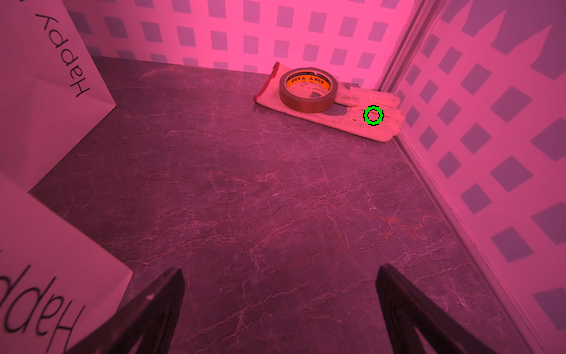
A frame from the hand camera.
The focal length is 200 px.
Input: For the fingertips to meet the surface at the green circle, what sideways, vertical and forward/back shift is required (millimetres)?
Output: 160 to the right, 16 up, 284 forward
